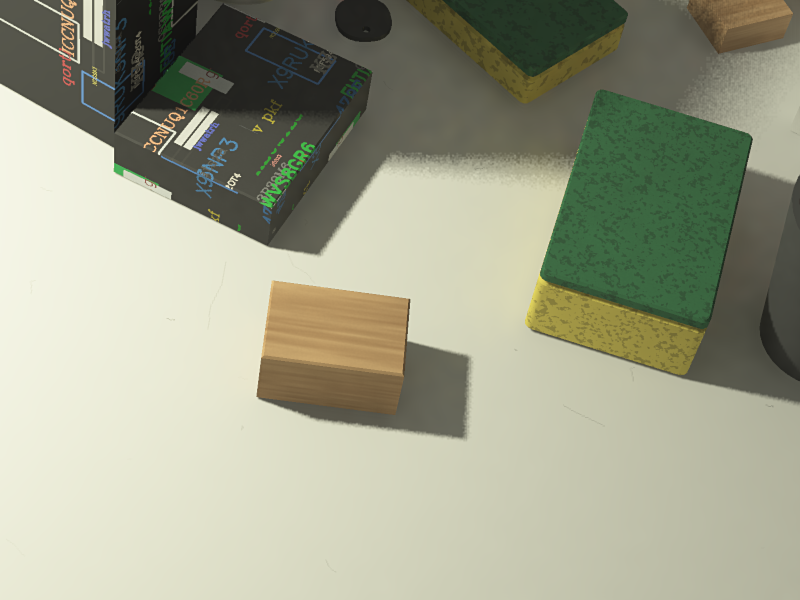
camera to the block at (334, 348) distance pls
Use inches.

Around 29.1 inches

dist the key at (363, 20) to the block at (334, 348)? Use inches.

Around 8.3 inches

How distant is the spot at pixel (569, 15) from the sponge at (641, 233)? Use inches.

Around 5.6 inches

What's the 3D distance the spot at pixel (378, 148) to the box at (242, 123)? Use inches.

Around 2.7 inches

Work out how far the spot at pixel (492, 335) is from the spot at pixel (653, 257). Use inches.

Around 2.9 inches

